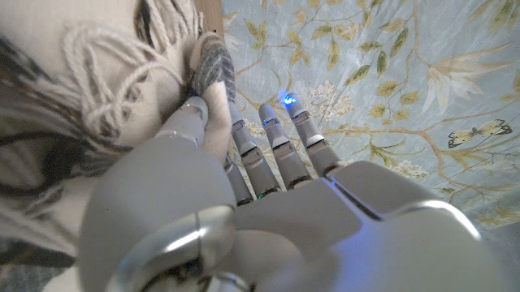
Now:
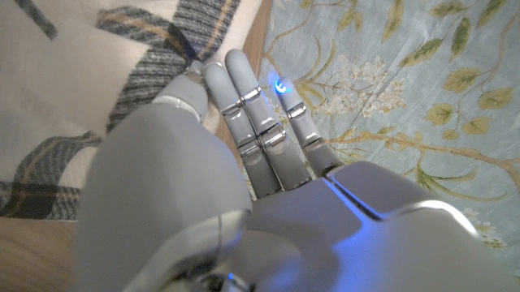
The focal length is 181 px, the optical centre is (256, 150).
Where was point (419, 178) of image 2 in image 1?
[372, 149]
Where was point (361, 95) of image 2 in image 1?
[321, 107]
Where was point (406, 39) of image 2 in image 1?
[345, 67]
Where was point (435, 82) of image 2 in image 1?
[371, 92]
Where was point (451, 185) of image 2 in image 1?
[393, 150]
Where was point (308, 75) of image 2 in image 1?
[274, 97]
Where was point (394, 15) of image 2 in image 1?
[333, 52]
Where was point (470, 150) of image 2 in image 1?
[400, 129]
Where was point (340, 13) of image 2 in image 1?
[289, 52]
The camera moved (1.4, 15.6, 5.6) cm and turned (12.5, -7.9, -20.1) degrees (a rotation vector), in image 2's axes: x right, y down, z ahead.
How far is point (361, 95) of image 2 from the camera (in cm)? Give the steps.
Match in image 1: (321, 107)
Lens distortion: small
Corrected for the turn = (321, 107) rotated by (-12.5, 7.9, 20.1) degrees = (354, 176)
Parallax in y = 176 − 95 = 81 px
Pixels from centre = 176 − 150 = 26 px
Depth = (focal length × move down − pixels from centre × move ahead) ÷ parallax = (181 × 15.6 − 26 × 5.6) ÷ 81 = (2823.6 − 145.6) ÷ 81 = 2678 ÷ 81 = 33.1 cm
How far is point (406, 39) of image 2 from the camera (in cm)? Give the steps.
Match in image 1: (345, 67)
Lens distortion: small, but non-square pixels can throw off triangulation
Depth ≈ 27.1 cm
